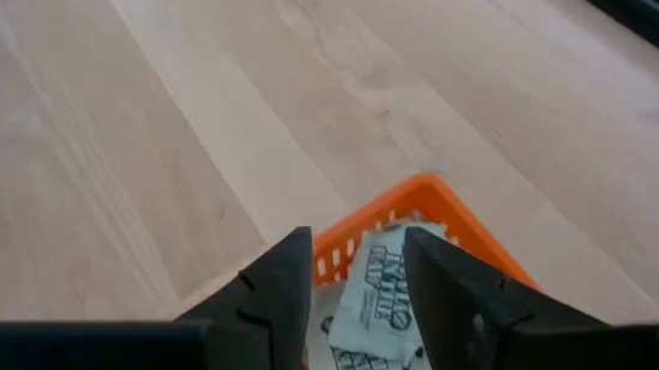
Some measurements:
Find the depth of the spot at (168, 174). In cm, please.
Roughly 21.3 centimeters
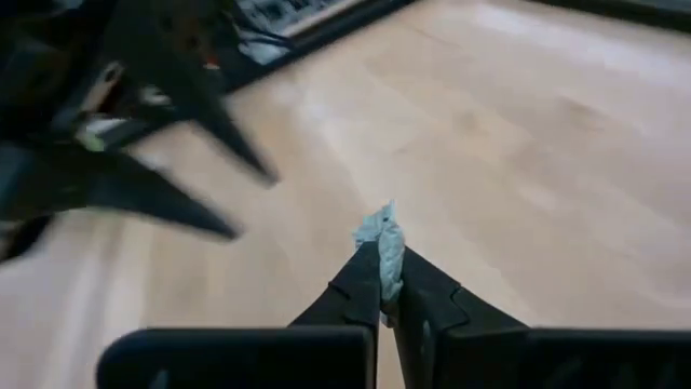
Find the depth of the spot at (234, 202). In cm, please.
Roughly 33.7 centimeters
